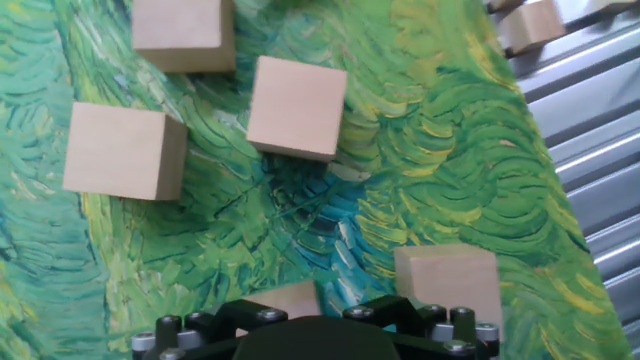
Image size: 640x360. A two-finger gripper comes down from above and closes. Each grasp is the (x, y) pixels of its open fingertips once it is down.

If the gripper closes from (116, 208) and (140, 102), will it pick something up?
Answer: Yes

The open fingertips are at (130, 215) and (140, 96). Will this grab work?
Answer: Yes

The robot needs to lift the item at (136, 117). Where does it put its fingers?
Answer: [[80, 193], [184, 117]]

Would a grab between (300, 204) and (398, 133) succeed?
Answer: No

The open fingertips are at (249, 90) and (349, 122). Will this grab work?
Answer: Yes

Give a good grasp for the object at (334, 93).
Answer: [[242, 104], [353, 123]]

